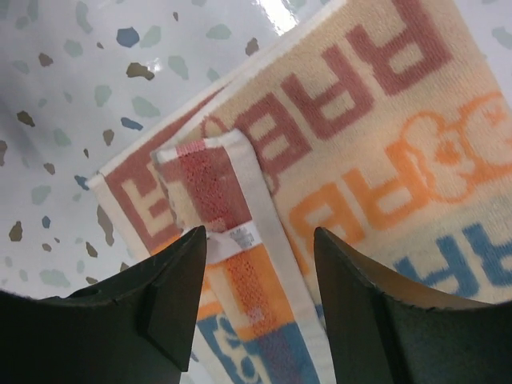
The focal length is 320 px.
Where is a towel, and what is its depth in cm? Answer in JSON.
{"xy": [212, 178], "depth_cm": 18.5}
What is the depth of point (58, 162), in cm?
22.5
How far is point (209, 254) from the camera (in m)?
0.196
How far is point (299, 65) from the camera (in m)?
0.182
